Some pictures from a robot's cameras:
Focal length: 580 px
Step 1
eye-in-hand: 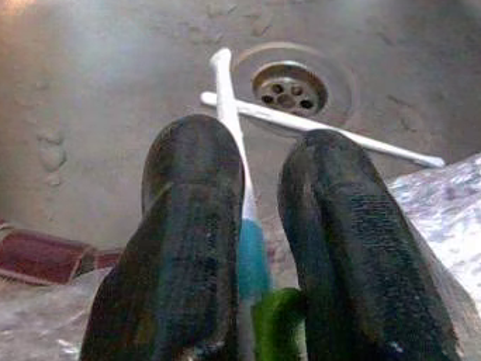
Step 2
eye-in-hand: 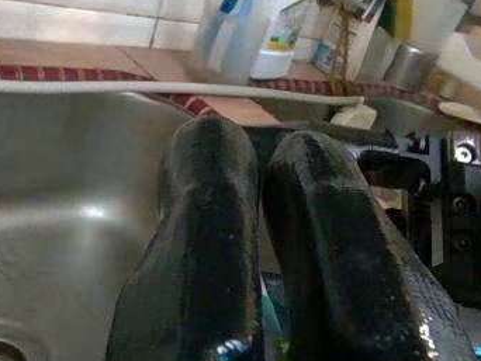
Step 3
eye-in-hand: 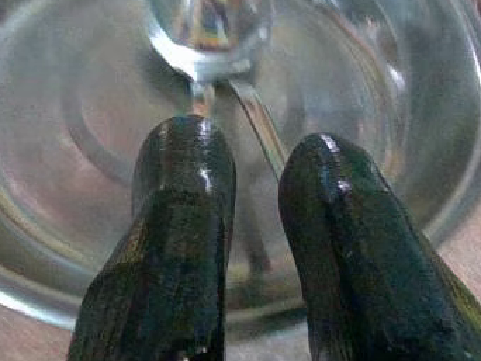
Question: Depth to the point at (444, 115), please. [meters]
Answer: about 0.159 m

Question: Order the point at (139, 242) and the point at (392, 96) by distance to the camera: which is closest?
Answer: the point at (139, 242)

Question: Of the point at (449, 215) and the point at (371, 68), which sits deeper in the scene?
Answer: the point at (371, 68)

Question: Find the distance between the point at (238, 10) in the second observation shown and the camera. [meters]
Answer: about 0.550 m

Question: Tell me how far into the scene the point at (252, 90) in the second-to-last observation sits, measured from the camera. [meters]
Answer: about 0.593 m

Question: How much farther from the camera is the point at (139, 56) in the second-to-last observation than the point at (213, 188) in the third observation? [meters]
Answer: 0.512 m

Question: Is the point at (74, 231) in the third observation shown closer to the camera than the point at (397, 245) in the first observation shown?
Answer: no

